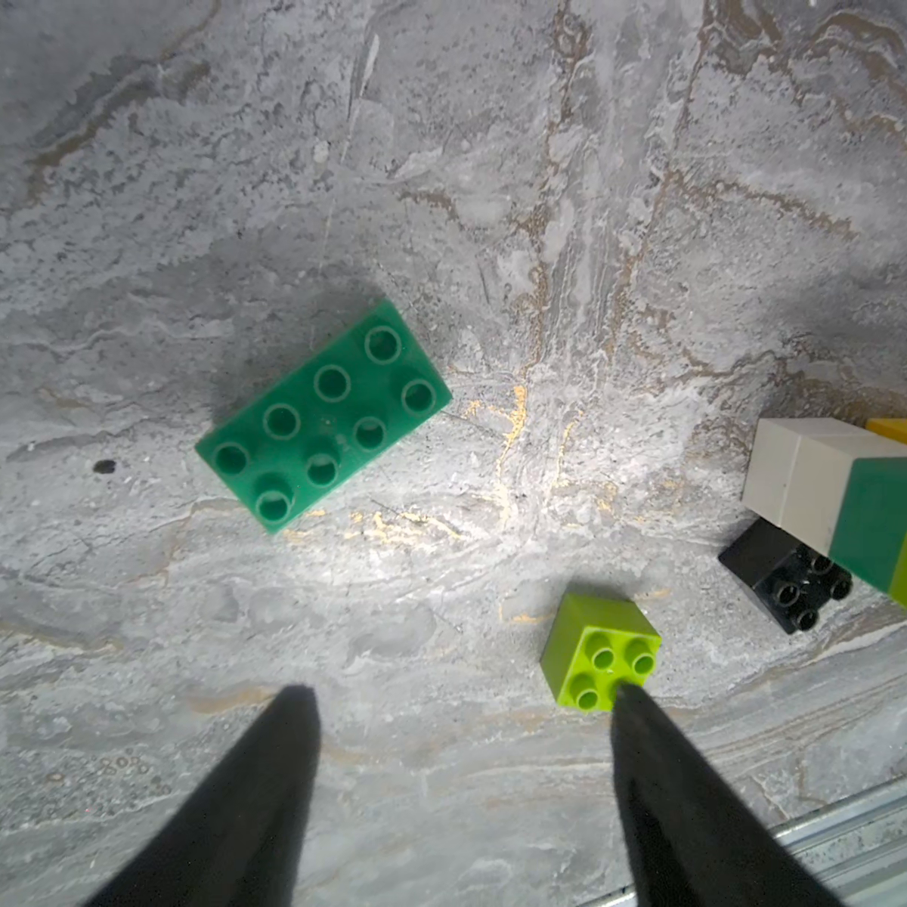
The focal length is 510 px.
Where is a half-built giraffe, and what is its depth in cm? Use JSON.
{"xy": [881, 510], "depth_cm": 14.3}
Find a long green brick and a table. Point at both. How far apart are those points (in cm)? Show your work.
Long green brick: at (324, 415), depth: about 13.7 cm
Table: at (456, 197), depth: about 14.5 cm
Difference across the image: about 6.8 cm
Depth difference = 14.5 - 13.7 = 0.8 cm
Total distance = sqrt(difference across the image^2 + depth difference^2) = sqrt(6.8^2 + 0.8^2) = 6.8 cm
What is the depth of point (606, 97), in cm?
14.5
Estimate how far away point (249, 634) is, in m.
0.172
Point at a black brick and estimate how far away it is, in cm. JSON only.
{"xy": [787, 577], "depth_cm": 18.4}
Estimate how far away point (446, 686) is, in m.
0.193
